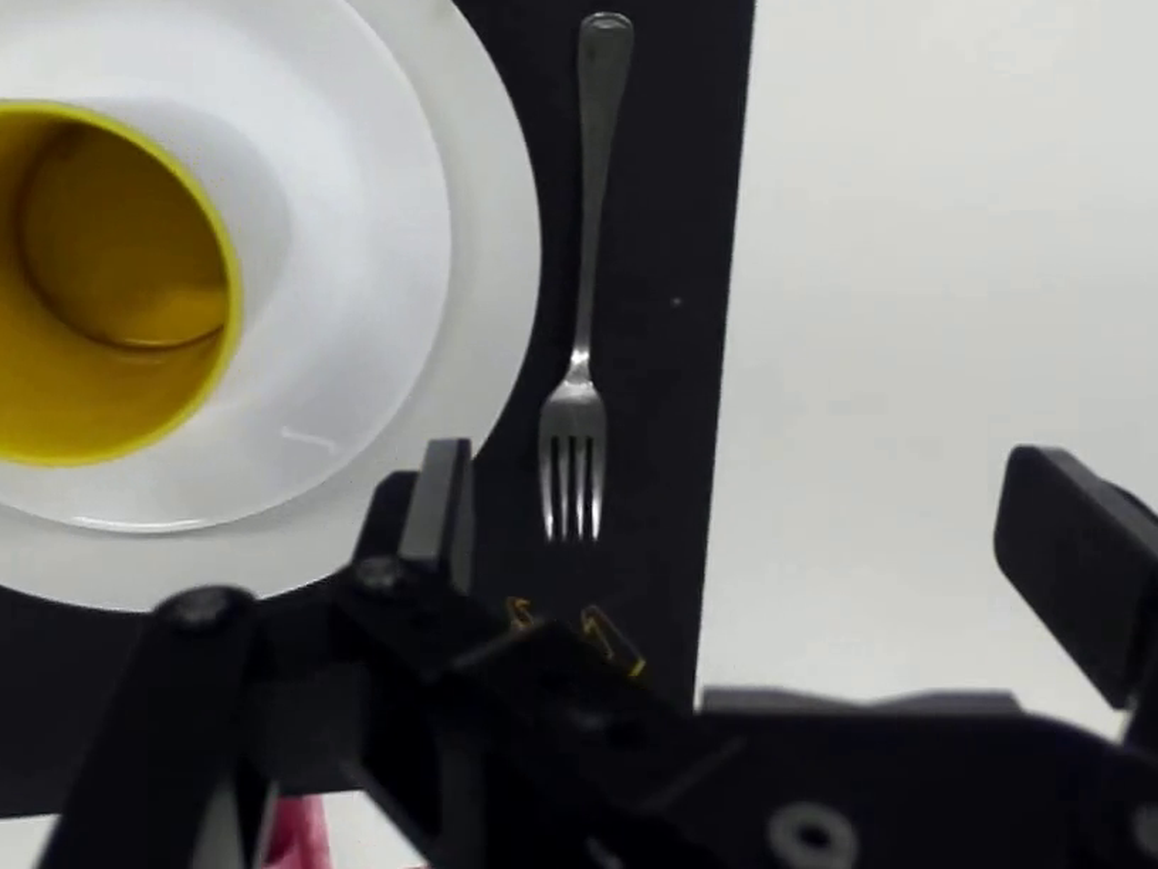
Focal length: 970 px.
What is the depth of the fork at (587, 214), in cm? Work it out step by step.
Physical span ≈ 19.0 cm
Edge pixels: (567, 538), (600, 12)
Apparent span = √((600 − 567)² + (538 − 12)²) = 527 px
Depth = focal length × physical span / apparent span = 970 × 19.0 / 527 = 35.0 cm
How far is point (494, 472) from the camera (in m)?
0.361
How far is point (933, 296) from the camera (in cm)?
36.2
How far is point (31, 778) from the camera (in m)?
0.374
